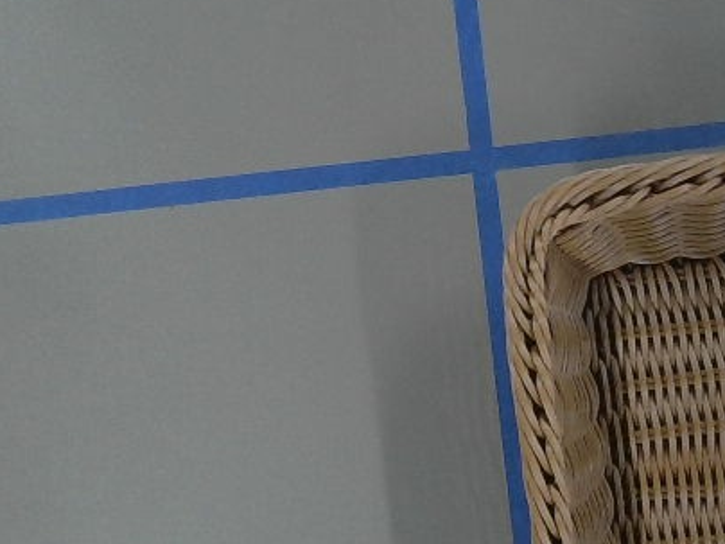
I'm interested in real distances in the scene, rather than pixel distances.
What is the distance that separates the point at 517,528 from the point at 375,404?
3.17 inches

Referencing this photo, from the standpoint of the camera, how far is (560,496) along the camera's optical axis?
28.5 cm

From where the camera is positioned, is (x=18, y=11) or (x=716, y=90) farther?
(x=18, y=11)

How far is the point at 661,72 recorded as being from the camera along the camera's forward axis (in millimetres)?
346

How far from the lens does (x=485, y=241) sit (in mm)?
352

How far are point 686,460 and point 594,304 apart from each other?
75 mm

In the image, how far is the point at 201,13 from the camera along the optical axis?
14.28 inches

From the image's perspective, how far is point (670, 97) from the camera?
346mm

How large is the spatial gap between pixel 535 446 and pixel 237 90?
0.193 metres

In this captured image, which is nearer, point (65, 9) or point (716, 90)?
point (716, 90)

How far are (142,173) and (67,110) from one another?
41 millimetres

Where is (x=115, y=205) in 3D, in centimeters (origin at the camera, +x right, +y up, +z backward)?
(-10.4, 2.8, -36.5)

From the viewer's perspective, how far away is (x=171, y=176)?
36.3 centimetres

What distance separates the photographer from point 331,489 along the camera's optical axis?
0.356 meters

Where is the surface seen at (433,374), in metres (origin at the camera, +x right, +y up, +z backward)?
(0.030, -0.044, -0.352)

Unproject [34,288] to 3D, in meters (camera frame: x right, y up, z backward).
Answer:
(-0.138, -0.007, -0.367)

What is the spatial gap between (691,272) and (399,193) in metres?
0.127

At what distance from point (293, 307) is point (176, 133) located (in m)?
0.089

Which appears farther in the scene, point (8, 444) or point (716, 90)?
point (8, 444)

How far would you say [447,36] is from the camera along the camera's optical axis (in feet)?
1.162

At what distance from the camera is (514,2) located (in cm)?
35.2
